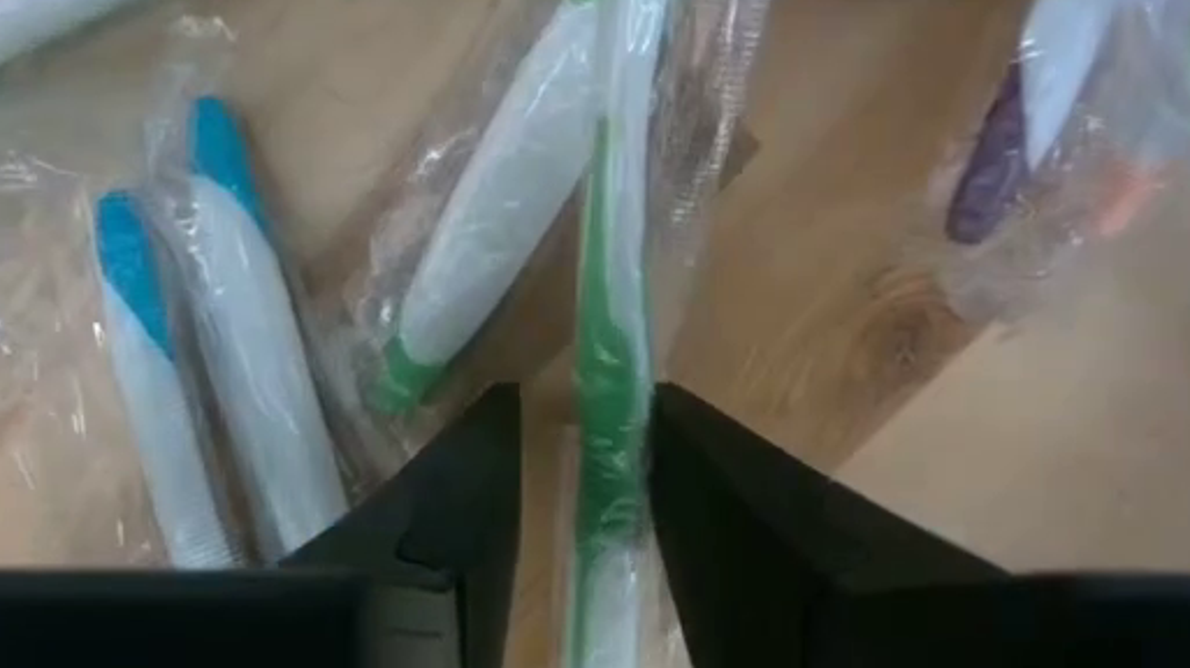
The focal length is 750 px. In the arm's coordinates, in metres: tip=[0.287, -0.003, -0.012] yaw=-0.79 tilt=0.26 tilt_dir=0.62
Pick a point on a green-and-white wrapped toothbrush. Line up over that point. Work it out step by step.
Green-and-white wrapped toothbrush: pixel (608, 253)
Where the gripper would land: (594, 414)
Error right in the image ≈ 0.001 m
Error up in the image ≈ 0.023 m
Image right, in the arm's axes = (cos(yaw), sin(yaw)) = (cos(-0.79), sin(-0.79)) = (0.704, -0.710)
Image up, in the arm's axes = (-sin(yaw), cos(yaw)) = (0.710, 0.704)
Move = error right * image right + error up * image up = 0.001 * (0.704, -0.710) + 0.023 * (0.710, 0.704) = (0.017, 0.015) m
Target = tip + move = (0.287, -0.003) + (0.017, 0.015) = (0.304, 0.012) m
Length of the move = sqrt(0.017^2 + 0.015^2) = 0.023 m
Lined up to begin with (within 0.02 m)? 0.023 >= 0.02, so no
